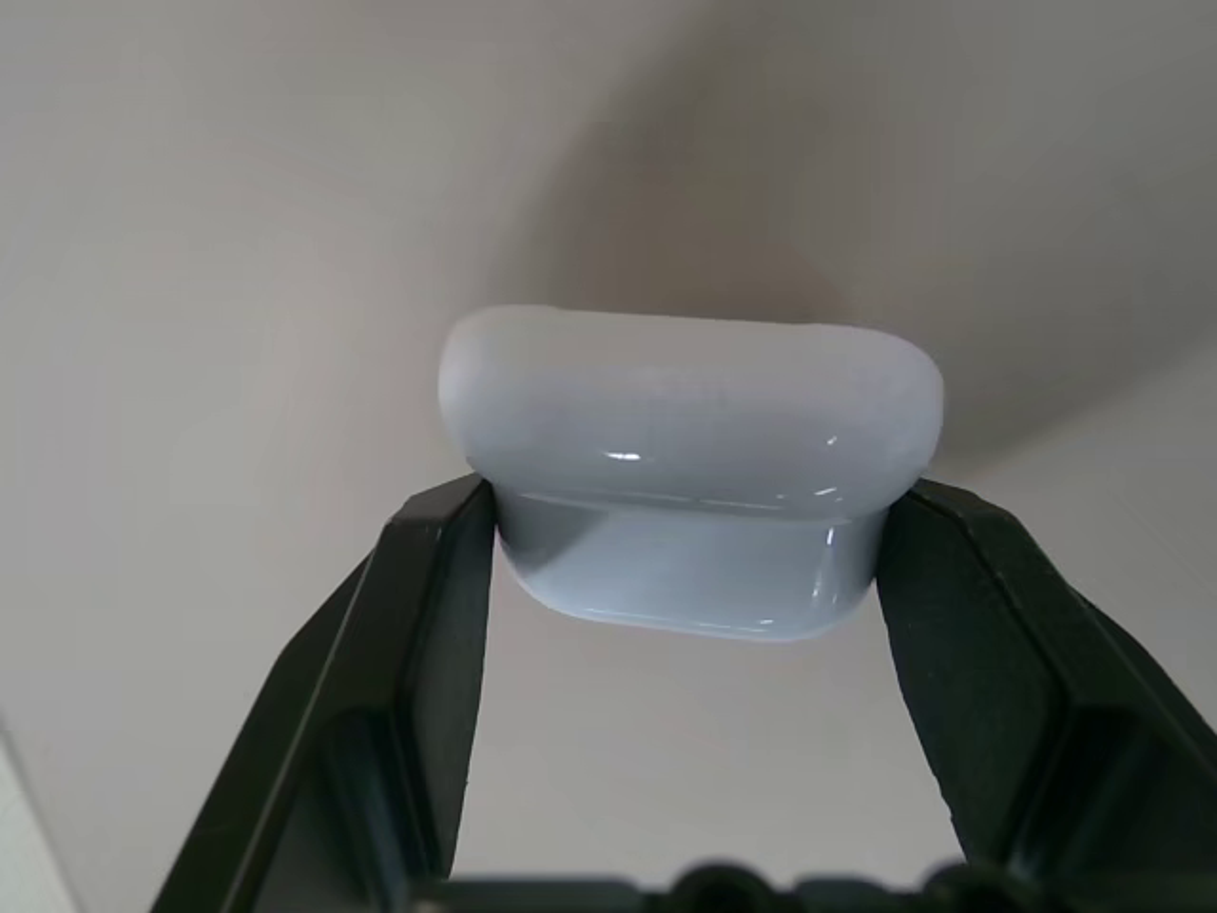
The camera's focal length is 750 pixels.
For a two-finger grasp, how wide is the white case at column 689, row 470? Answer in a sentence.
The breadth of the white case at column 689, row 470 is about 5 cm.

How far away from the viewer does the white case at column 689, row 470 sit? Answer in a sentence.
By my estimate, the white case at column 689, row 470 is 8 cm from the camera.

